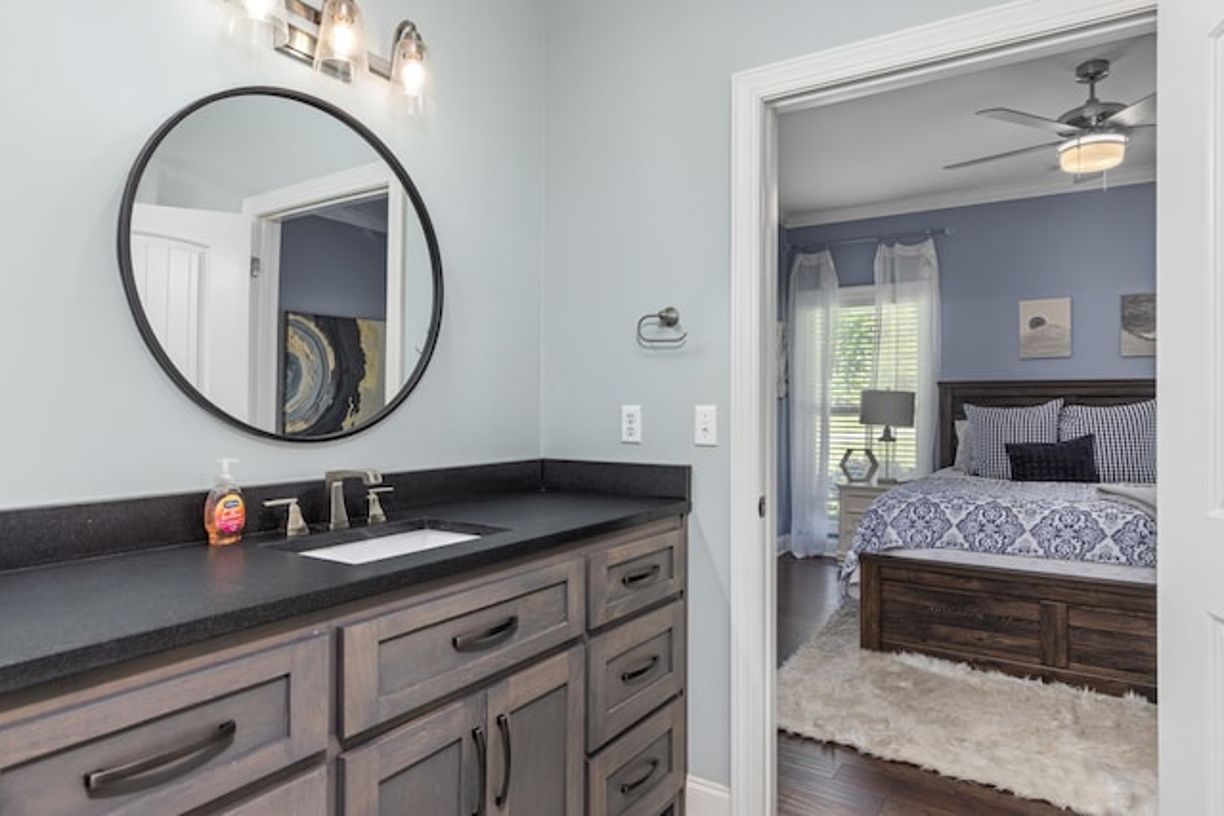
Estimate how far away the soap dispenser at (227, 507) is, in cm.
145.7
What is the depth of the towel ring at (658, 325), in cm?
217.0
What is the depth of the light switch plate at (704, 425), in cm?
209.9
